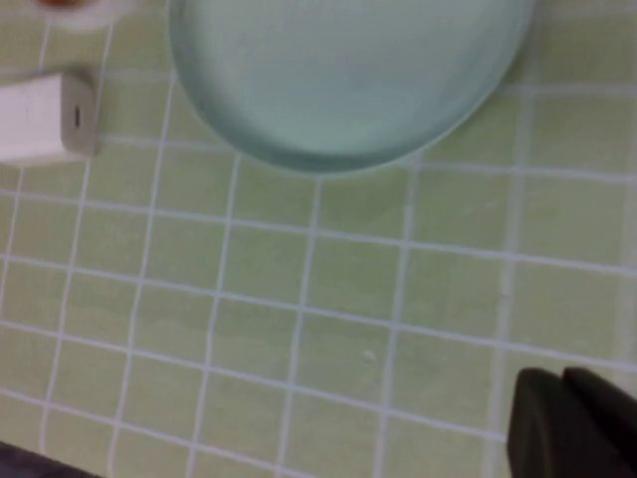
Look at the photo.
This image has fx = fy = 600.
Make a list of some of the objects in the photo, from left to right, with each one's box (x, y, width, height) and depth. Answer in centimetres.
white rectangular box: [0, 73, 96, 93]; 34.4 cm
light green plate: [169, 0, 364, 173]; 32.6 cm

